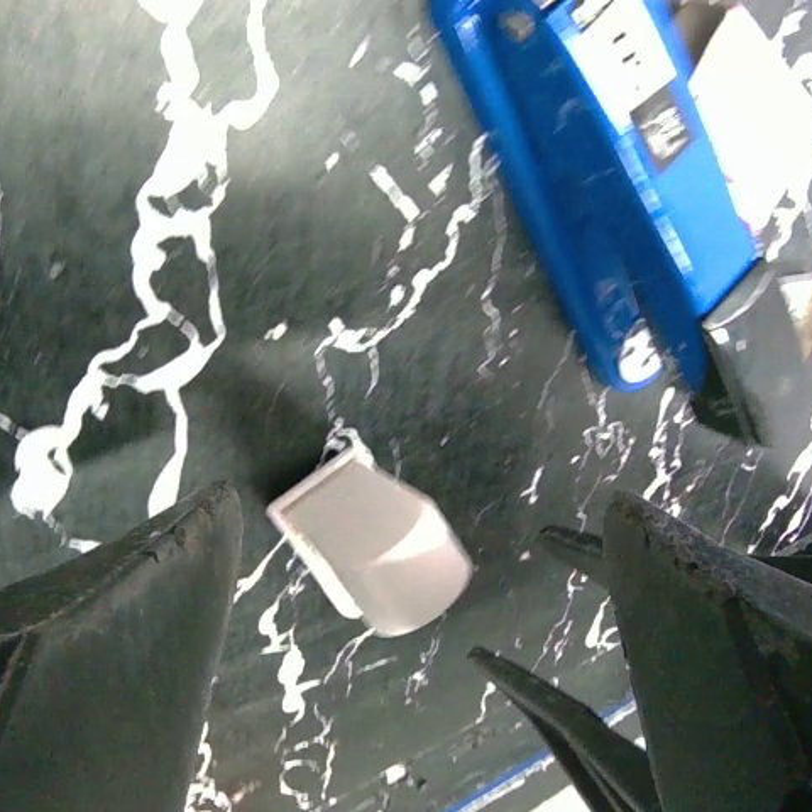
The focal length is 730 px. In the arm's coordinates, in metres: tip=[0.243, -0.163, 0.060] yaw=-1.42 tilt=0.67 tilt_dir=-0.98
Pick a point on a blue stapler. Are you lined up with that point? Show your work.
Blue stapler: pixel (609, 186)
Going straight down, the gripper lands at: (310, 394)
Error right in the picture: about 0.060 m
Error up in the picture: about 0.050 m
Picture right, in the arm's axes = (cos(yaw), sin(yaw)) = (cos(-1.42), sin(-1.42)) = (0.150, -0.989)
Picture up, in the arm's axes = (-sin(yaw), cos(yaw)) = (0.989, 0.150)
Move = error right * picture right + error up * picture up = 0.060 * (0.150, -0.989) + 0.050 * (0.989, 0.150) = (0.058, -0.052) m
New position = tip + move = (0.243, -0.163) + (0.058, -0.052) = (0.301, -0.215) m
Length of the move = sqrt(0.058^2 + (-0.052)^2) = 0.078 m
Lined up (within 0.02 m)? 0.078 >= 0.02, so no
